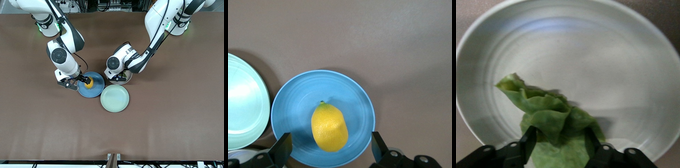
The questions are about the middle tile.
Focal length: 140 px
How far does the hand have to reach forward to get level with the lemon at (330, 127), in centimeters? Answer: 5.4 centimeters.
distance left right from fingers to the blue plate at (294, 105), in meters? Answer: Left: 0.079 meters.
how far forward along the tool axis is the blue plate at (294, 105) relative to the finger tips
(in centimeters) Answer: 10.7 centimeters.
